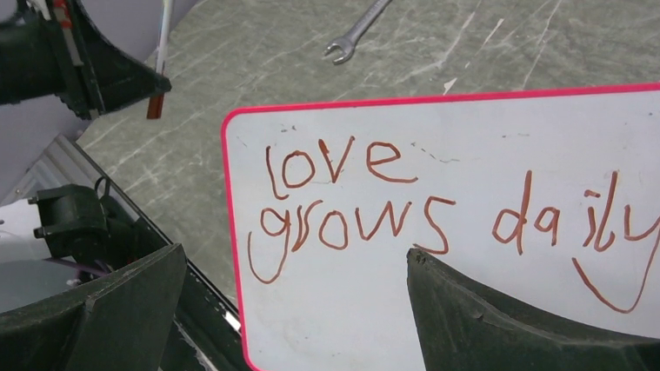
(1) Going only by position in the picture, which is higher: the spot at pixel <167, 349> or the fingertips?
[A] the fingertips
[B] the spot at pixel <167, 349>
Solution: [A] the fingertips
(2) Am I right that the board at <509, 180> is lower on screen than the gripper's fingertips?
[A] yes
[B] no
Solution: [B] no
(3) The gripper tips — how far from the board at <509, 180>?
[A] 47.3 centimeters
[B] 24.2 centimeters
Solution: [B] 24.2 centimeters
